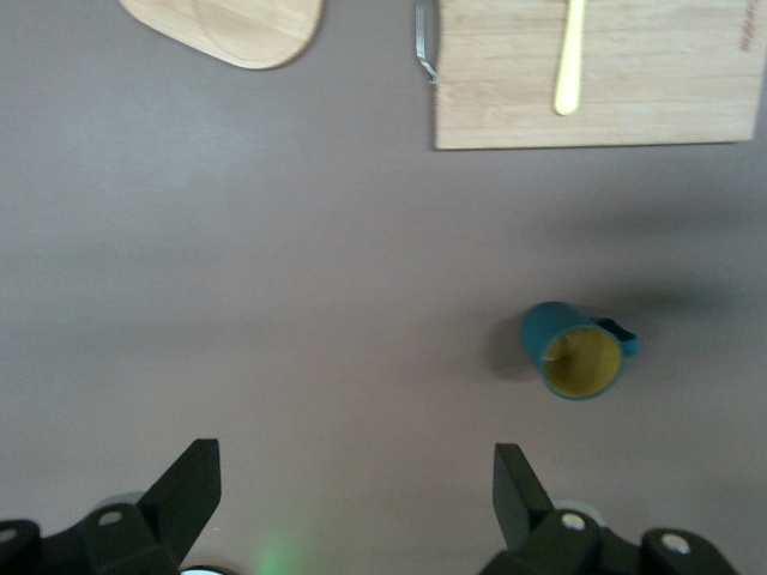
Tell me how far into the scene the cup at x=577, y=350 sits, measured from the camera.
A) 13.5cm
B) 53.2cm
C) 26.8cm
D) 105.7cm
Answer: B
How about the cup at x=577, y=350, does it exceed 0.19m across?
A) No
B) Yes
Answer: A
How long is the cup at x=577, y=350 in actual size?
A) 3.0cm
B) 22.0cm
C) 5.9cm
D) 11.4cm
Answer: D
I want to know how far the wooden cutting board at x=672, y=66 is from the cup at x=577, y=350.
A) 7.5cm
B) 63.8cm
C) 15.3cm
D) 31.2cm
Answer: D
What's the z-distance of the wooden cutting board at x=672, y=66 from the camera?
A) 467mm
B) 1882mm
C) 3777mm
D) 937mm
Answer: A
